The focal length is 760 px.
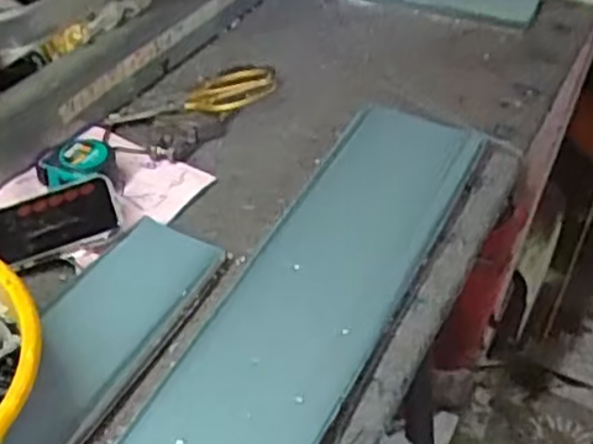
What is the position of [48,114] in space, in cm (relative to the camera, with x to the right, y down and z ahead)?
(-25.4, -11.1, 75.1)

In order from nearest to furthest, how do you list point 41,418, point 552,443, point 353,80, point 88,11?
point 41,418 → point 88,11 → point 353,80 → point 552,443

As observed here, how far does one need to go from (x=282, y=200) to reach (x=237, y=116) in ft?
0.414

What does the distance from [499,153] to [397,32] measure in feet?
0.765

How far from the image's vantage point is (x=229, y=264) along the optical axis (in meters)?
0.675

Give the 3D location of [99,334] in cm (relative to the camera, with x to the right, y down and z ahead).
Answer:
(-15.2, 8.8, 57.3)

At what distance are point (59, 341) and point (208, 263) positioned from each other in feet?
0.514

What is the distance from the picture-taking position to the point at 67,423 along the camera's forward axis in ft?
1.724

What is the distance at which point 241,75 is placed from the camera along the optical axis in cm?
83.6

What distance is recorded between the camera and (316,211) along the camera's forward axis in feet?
2.300

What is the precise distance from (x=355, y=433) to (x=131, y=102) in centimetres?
48.5

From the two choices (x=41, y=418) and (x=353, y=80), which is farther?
(x=353, y=80)

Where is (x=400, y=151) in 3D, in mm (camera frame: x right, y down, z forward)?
(101, -70, 769)

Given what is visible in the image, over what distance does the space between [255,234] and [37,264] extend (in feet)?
0.654

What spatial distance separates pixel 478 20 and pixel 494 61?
63 millimetres

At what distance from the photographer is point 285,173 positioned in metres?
0.773

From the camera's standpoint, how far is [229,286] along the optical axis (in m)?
0.640

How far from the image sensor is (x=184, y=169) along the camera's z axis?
2.507 ft

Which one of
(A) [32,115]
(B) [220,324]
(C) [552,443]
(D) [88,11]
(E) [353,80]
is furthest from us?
(C) [552,443]

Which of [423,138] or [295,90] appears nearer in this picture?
[423,138]

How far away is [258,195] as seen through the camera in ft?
2.426

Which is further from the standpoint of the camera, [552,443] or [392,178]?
[552,443]

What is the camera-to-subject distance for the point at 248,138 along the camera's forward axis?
2.679 feet
